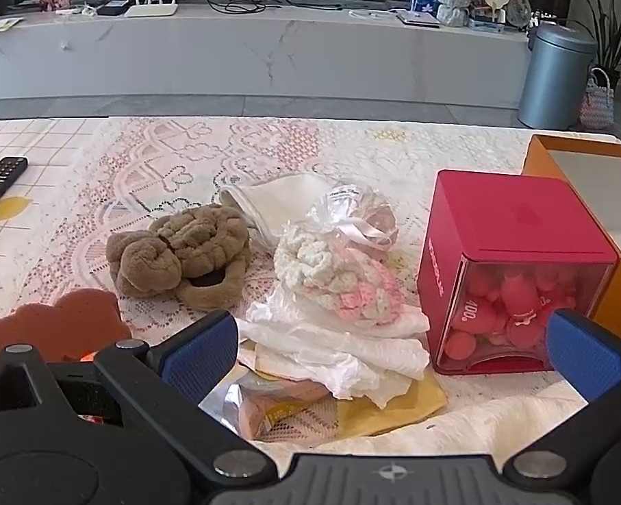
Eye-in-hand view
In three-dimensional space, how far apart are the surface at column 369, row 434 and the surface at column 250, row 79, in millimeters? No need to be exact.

1683 mm

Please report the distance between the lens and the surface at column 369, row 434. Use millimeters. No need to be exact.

329 mm

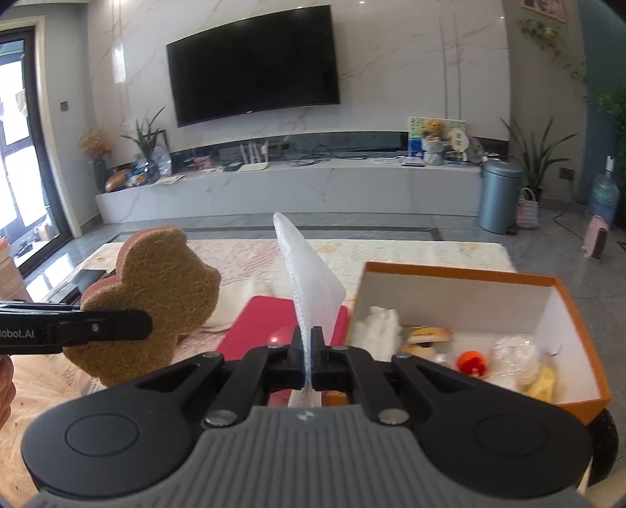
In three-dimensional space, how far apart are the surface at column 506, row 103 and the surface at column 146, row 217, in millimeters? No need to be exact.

2840 mm

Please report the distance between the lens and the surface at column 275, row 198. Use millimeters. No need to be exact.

1866 mm

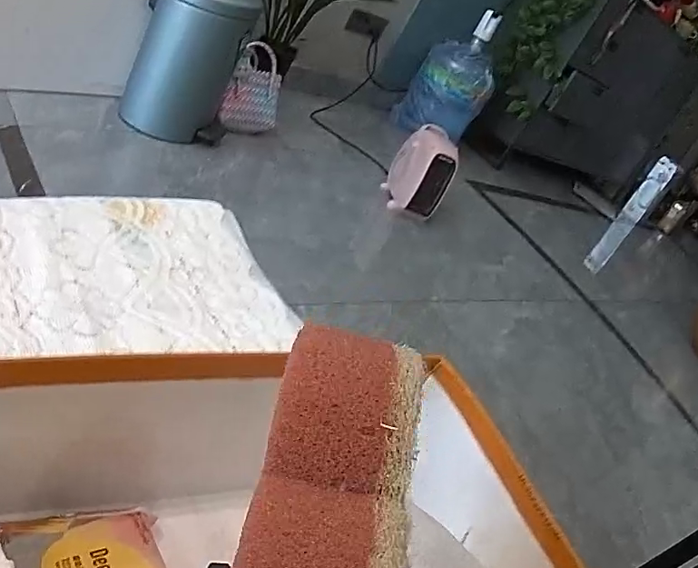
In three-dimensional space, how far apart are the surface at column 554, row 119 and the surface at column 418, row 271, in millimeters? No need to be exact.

1369 mm

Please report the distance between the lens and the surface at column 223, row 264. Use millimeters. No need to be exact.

545 mm

